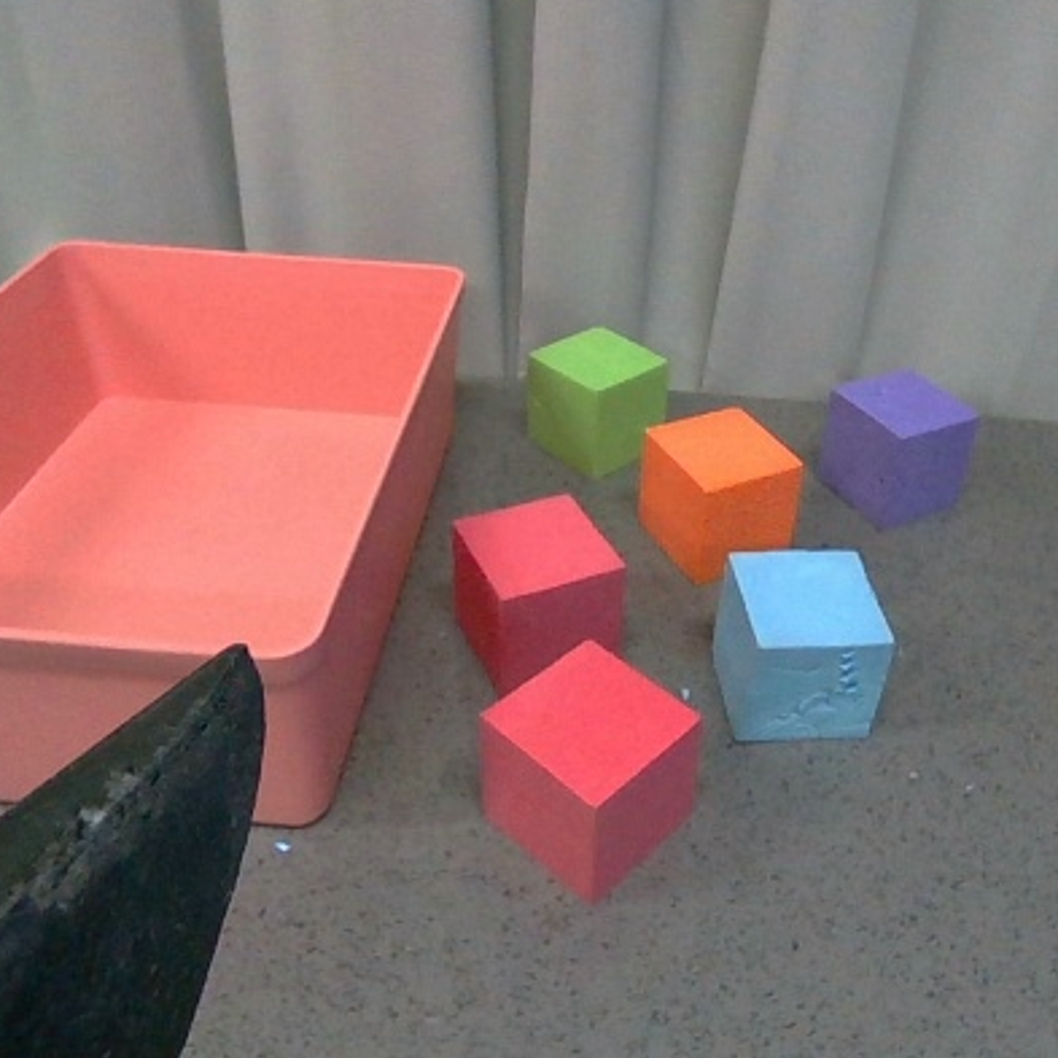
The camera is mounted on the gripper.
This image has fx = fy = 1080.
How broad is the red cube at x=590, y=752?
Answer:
About 8.0 centimeters.
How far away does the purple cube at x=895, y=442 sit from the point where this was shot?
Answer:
About 57.2 centimeters.
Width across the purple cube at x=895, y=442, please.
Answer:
About 8.0 centimeters.
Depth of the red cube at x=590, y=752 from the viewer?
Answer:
About 37.7 centimeters.
